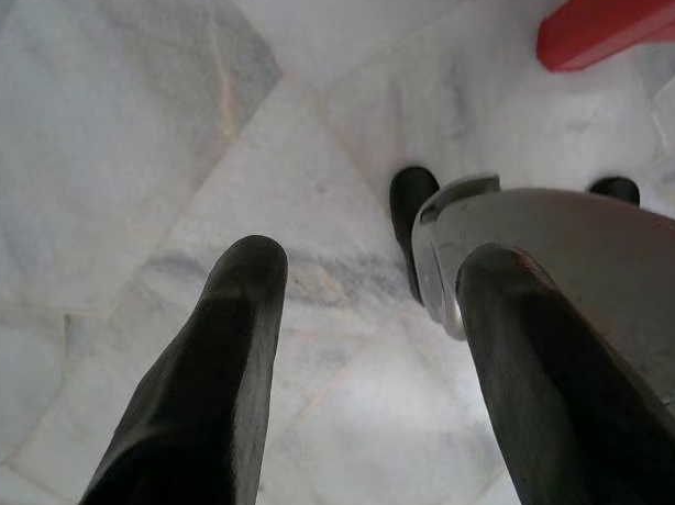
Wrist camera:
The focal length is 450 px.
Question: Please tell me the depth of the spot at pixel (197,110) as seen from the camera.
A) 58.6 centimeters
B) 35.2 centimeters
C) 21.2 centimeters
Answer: A

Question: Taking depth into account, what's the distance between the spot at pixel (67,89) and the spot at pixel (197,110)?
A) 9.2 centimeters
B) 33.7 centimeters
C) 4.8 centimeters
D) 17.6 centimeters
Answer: D

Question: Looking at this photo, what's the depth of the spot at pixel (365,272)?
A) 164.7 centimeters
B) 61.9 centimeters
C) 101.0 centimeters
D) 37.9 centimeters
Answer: B

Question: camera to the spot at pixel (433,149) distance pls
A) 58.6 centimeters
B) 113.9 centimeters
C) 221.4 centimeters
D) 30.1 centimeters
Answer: A

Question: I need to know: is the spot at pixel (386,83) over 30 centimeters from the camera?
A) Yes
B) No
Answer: A

